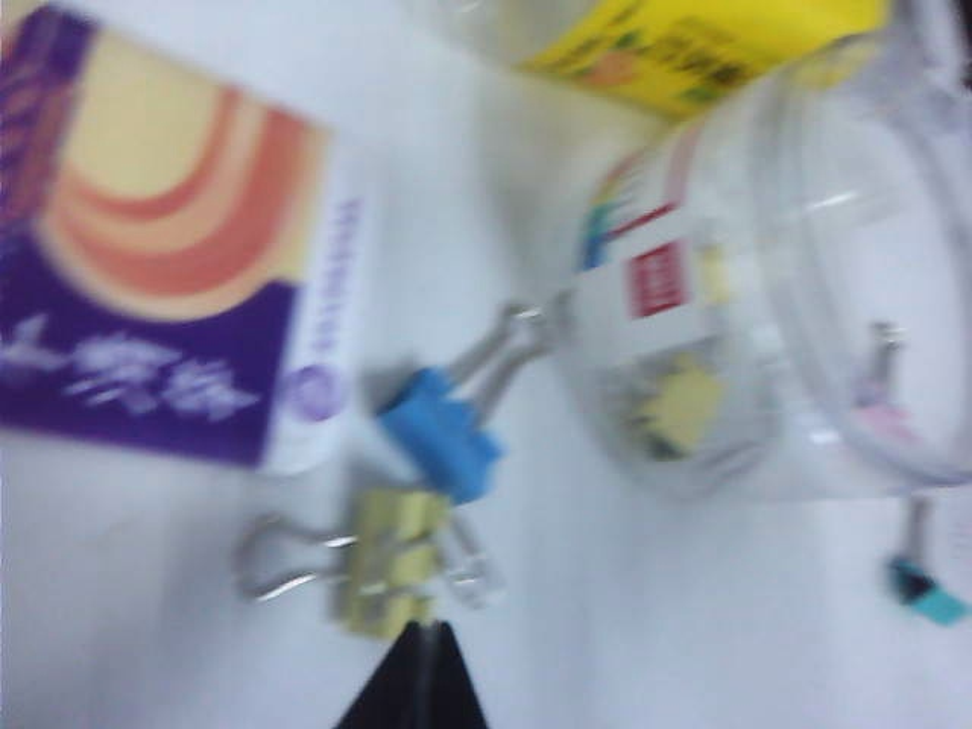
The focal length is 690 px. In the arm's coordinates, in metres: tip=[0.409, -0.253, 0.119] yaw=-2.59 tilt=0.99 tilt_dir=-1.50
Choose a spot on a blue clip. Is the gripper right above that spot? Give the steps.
Blue clip: pixel (444, 432)
Going straight down, the gripper lands at: (322, 631)
Error right in the picture ≈ 0.017 m
Error up in the picture ≈ 0.037 m
Picture right, in the arm's axes = (cos(yaw), sin(yaw)) = (cos(-2.59), sin(-2.59)) = (-0.852, -0.524)
Picture up, in the arm's axes = (-sin(yaw), cos(yaw)) = (0.524, -0.852)
Move = error right * picture right + error up * picture up = 0.017 * (-0.852, -0.524) + 0.037 * (0.524, -0.852) = (0.005, -0.040) m
Goal = tip + move = (0.409, -0.253) + (0.005, -0.040) = (0.414, -0.293) m
Length of the move = sqrt(0.005^2 + (-0.040)^2) = 0.040 m
Lined up (within 0.02 m)? 0.040 >= 0.02, so no
